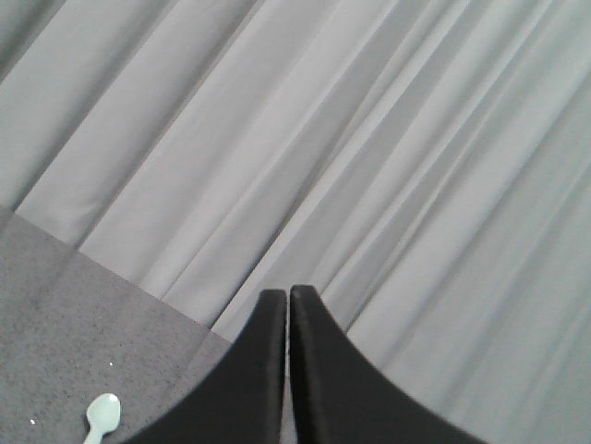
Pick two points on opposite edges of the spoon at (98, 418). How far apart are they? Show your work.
Physical size ≈ 3.1 cm
Edge pixels: (87, 417), (118, 420)
Size in the image = √((118 - 87)² + (420 - 417)²) = 31 px
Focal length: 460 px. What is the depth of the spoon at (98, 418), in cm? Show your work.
Distance from the camera = focal length · physical size / size in the image = 460 · 3.1 / 31 = 46.0 cm
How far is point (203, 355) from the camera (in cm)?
73.7
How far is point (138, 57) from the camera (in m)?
0.776
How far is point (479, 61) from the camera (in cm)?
84.1
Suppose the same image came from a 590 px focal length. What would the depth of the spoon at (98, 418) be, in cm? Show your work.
Distance from the camera = focal length · physical size / size in the image = 590 · 3.1 / 31 = 59.0 cm
